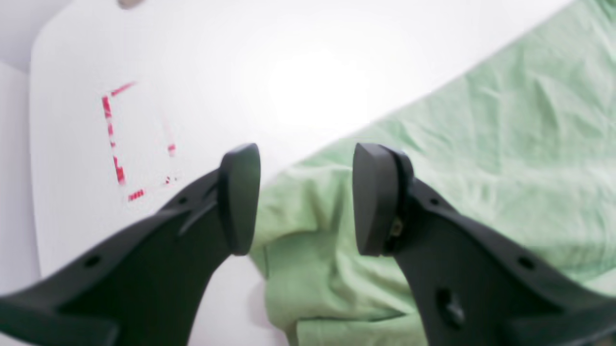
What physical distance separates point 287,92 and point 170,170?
6.30 inches

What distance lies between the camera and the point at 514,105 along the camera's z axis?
210 millimetres

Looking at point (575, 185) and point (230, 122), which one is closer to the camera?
point (575, 185)

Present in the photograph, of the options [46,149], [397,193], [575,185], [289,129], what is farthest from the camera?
[46,149]

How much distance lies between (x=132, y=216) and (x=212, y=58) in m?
0.21

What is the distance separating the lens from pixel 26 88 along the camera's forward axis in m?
0.47

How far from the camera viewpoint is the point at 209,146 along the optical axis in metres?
0.29

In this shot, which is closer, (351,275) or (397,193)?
(397,193)

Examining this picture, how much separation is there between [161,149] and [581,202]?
15.57 inches

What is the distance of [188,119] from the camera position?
0.30 metres

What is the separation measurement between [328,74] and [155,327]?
251mm

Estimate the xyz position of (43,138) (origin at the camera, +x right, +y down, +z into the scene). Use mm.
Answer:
(-400, -56, 380)

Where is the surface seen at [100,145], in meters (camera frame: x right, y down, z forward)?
(-0.279, -0.040, 0.340)

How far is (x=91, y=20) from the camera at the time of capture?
1.330 feet

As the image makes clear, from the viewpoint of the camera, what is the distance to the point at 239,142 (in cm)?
27.8

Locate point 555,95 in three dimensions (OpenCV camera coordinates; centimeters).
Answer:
(19.1, -6.4, 20.3)

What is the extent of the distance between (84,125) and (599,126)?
0.56 meters

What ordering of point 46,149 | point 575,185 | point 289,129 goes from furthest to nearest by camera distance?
point 46,149, point 289,129, point 575,185

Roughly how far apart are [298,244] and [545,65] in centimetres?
25.3

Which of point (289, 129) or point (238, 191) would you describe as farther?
point (289, 129)

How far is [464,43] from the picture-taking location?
0.23m

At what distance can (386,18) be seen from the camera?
25.7 cm

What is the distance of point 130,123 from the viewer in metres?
0.33
